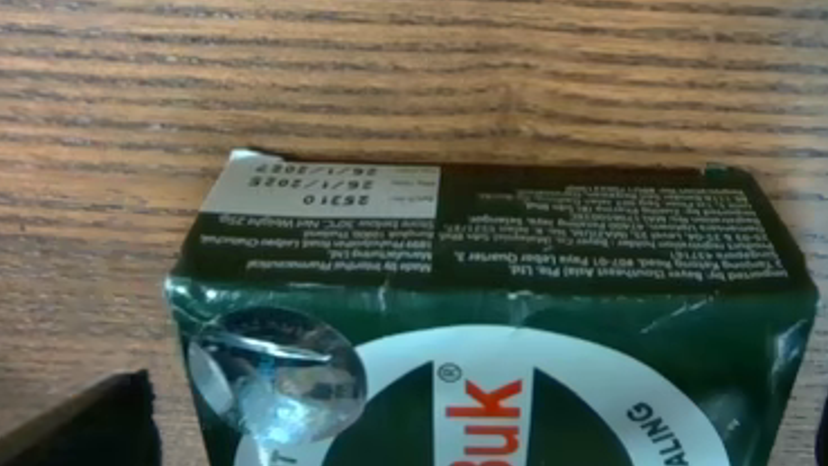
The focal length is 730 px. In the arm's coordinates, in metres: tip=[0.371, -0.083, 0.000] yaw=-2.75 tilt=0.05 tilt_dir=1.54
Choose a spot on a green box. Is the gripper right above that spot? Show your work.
Green box: at (491, 307)
Where the gripper would land: (486, 411)
Error right in the image ≈ 0.000 m
Error up in the image ≈ 0.029 m
Image right, in the arm's axes = (cos(yaw), sin(yaw)) = (cos(-2.75), sin(-2.75)) = (-0.924, -0.382)
Image up, in the arm's axes = (-sin(yaw), cos(yaw)) = (0.382, -0.924)
Move = error right · image right + error up · image up = 0.000 · (-0.924, -0.382) + 0.029 · (0.382, -0.924) = (0.011, -0.027) m
New position = tip + move = (0.371, -0.083) + (0.011, -0.027) = (0.382, -0.110) m
Length of the move = √(0.011² + (-0.027)²) = 0.029 m
Lined up (within 0.02 m)? 0.029 ≥ 0.02, so no
